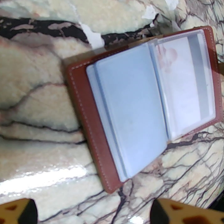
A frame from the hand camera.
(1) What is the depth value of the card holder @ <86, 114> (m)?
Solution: 0.135
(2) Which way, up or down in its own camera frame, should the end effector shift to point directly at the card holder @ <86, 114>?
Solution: up
